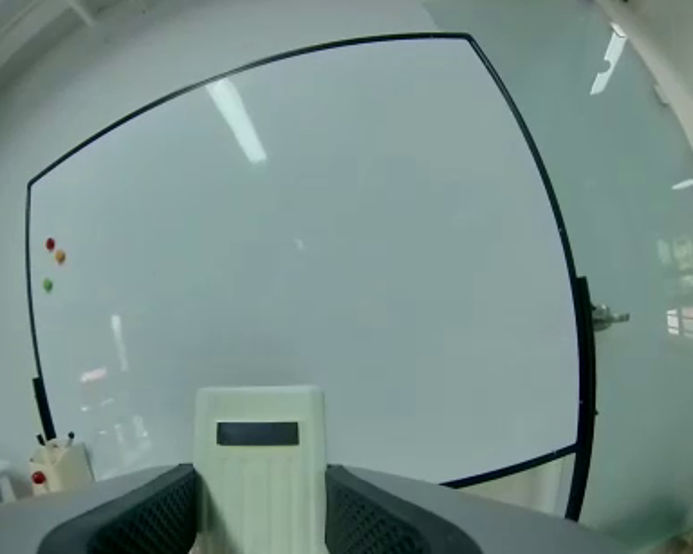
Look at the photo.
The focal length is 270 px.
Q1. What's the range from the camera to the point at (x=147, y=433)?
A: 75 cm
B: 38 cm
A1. B

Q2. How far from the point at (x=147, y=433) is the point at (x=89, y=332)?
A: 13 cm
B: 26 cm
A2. B

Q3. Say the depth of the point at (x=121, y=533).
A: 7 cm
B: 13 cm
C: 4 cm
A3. C

